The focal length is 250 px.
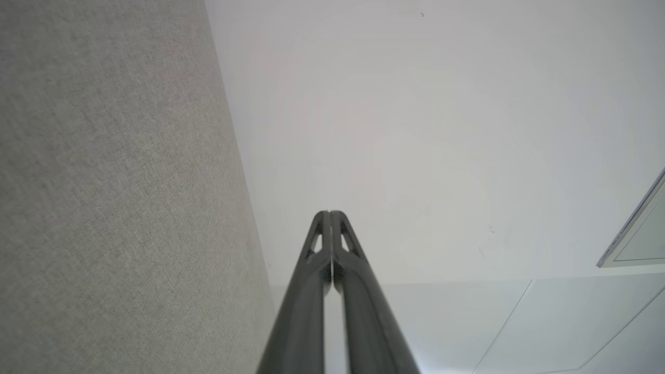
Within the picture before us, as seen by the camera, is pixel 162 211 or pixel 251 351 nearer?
pixel 162 211

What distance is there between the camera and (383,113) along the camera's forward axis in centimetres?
52.0

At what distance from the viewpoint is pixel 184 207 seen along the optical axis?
9.19 inches

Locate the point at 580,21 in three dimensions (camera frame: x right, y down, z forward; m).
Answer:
(0.436, -0.309, 0.418)

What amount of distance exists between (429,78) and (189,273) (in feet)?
1.657

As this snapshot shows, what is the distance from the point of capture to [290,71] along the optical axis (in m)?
0.496

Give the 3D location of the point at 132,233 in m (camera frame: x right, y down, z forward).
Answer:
(-0.141, 0.026, 0.174)

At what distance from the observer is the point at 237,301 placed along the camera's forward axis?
0.345 metres

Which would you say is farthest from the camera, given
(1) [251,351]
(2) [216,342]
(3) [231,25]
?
(3) [231,25]

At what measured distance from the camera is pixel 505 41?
1.461 feet

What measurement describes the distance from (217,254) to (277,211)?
369 mm

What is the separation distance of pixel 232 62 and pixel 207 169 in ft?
1.034

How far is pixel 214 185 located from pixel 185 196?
0.209ft

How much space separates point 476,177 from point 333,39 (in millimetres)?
427

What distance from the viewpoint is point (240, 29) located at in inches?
18.06

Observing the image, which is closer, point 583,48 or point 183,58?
point 183,58

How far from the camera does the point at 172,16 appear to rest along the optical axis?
0.230 meters

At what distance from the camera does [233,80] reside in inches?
19.87

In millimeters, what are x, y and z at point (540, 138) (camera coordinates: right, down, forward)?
(440, -124, 527)

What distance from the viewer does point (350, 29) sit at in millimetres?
458

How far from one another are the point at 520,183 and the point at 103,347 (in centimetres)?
73.4

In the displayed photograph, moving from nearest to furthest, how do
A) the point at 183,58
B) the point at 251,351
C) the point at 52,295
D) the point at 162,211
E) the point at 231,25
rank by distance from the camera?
1. the point at 52,295
2. the point at 162,211
3. the point at 183,58
4. the point at 251,351
5. the point at 231,25

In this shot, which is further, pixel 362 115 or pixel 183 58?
pixel 362 115
